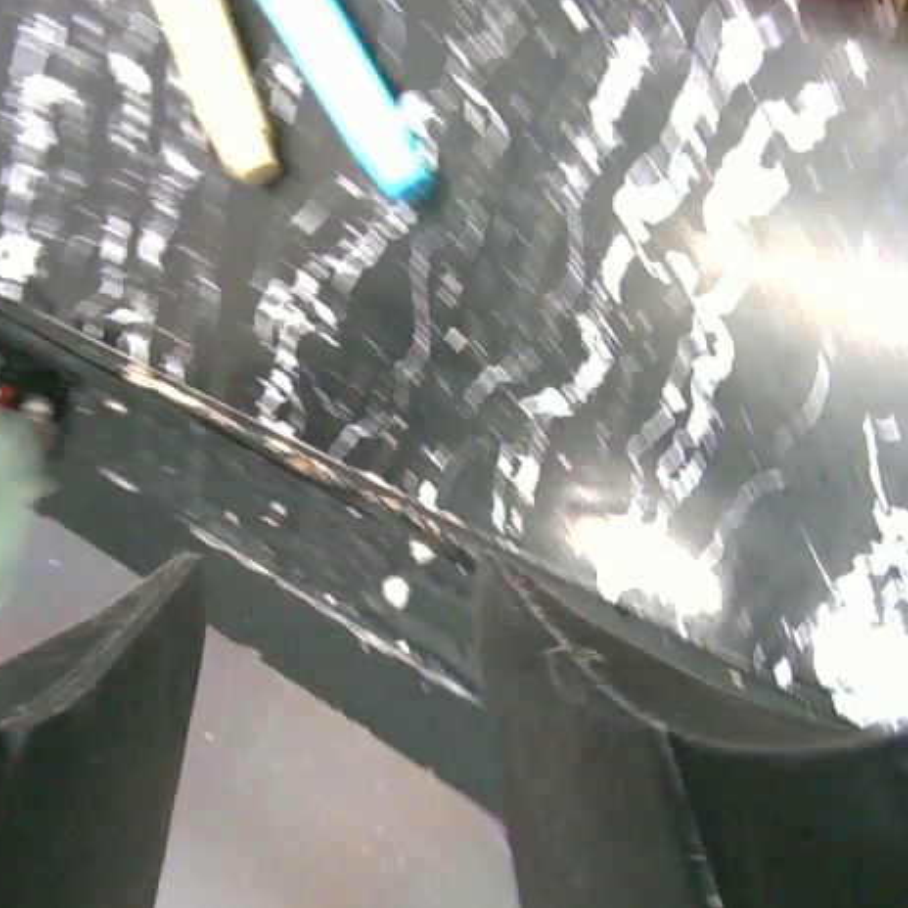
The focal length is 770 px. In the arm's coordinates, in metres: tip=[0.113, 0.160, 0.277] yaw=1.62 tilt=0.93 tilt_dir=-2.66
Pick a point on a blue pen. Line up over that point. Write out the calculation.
Blue pen: at (392, 171)
Spot straight below the gripper: (606, 491)
Error right in the image ≈ -0.103 m
Error up in the image ≈ 0.163 m
Image right, in the arm's axes = (cos(yaw), sin(yaw)) = (cos(1.62), sin(1.62)) = (-0.049, 0.999)
Image up, in the arm's axes = (-sin(yaw), cos(yaw)) = (-0.999, -0.049)
Move = error right × image right + error up × image up = -0.103 × (-0.049, 0.999) + 0.163 × (-0.999, -0.049) = (-0.158, -0.111) m
New position = tip + move = (0.113, 0.160) + (-0.158, -0.111) = (-0.045, 0.049) m
Length of the move = √((-0.158)² + (-0.111)²) = 0.193 m
Lined up before moving (within 0.02 m)? 0.193 ≥ 0.02, so no
